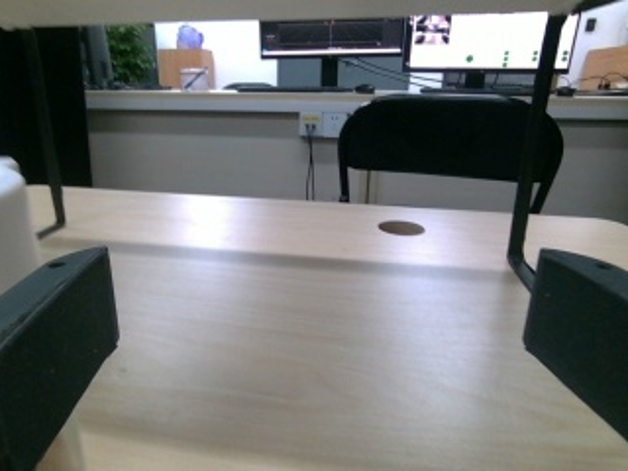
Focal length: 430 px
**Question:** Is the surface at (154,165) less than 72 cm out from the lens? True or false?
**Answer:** False

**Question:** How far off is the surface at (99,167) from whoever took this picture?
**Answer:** 168.0 cm

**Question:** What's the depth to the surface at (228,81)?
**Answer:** 441.4 cm

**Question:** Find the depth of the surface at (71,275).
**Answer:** 7.4 cm

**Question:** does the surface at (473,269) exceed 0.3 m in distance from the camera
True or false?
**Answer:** True

